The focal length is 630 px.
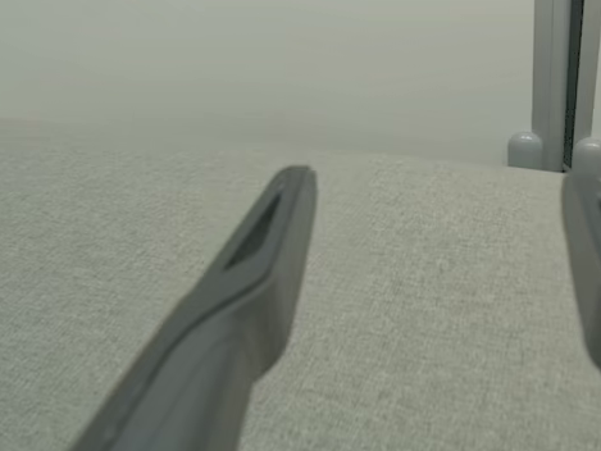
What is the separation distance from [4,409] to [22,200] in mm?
177

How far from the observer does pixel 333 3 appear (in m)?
0.65

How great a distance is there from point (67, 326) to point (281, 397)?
4.35 inches

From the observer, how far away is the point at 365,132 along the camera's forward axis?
2.393ft

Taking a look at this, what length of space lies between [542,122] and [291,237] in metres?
0.59

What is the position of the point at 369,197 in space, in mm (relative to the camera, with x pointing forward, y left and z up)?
(361, -39, 16)

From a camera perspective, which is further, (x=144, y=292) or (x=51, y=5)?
(x=51, y=5)

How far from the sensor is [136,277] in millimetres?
325

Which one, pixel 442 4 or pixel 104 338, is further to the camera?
pixel 442 4

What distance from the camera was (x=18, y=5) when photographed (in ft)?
2.91

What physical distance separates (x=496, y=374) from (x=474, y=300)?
0.04 meters

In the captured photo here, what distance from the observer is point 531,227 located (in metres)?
0.31

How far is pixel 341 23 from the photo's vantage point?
2.175 ft

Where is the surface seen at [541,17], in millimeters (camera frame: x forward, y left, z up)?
(553, -226, 200)

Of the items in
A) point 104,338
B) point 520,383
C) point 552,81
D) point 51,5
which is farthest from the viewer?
point 51,5

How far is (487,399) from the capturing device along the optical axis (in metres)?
0.22

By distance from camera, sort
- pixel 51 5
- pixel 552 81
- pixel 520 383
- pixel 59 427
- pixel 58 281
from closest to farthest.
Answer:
pixel 520 383 → pixel 59 427 → pixel 58 281 → pixel 552 81 → pixel 51 5

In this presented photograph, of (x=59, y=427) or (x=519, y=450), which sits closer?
(x=519, y=450)

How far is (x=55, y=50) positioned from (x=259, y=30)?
1.075 feet

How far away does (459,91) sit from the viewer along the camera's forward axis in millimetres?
641

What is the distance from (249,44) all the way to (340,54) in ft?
0.38

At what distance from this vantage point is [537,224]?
0.31 metres

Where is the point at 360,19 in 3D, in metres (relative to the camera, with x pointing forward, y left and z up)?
(0.650, -0.060, 0.219)
